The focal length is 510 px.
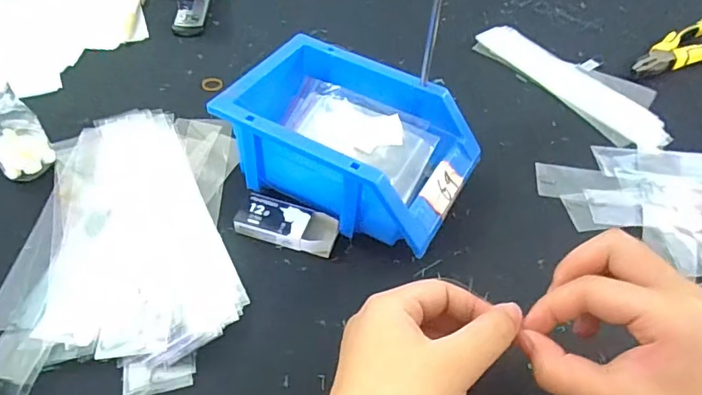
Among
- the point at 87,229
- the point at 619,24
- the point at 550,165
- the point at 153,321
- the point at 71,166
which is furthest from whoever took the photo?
the point at 619,24

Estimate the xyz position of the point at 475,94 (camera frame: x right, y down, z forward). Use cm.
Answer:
(13.2, -10.9, 53.6)

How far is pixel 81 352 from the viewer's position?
0.30m

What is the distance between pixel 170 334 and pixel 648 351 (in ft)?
0.85

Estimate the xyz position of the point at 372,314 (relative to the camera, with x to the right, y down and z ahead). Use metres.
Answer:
(0.012, 0.062, 0.269)

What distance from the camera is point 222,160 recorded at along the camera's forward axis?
0.43 m

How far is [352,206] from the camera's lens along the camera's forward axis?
0.36 meters

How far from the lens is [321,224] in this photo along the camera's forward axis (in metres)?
0.39

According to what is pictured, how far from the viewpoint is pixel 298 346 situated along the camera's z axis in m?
0.33

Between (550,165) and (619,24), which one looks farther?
(619,24)

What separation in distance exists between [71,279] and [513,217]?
0.34 meters

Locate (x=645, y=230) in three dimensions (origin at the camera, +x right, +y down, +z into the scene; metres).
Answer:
(0.238, 0.027, 0.410)

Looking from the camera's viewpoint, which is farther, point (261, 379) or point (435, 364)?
point (261, 379)

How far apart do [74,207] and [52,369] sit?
0.13 metres

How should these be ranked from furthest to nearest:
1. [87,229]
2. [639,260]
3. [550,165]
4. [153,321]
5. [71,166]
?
1. [550,165]
2. [71,166]
3. [87,229]
4. [153,321]
5. [639,260]

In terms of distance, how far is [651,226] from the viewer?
0.41m

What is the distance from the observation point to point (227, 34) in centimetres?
56.5

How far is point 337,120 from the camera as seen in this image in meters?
0.41

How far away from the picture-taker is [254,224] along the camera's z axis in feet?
1.24

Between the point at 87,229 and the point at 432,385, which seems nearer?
the point at 432,385

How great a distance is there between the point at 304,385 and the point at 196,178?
185mm

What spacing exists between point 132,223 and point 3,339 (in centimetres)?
10.5

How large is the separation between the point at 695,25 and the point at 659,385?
57.6 cm
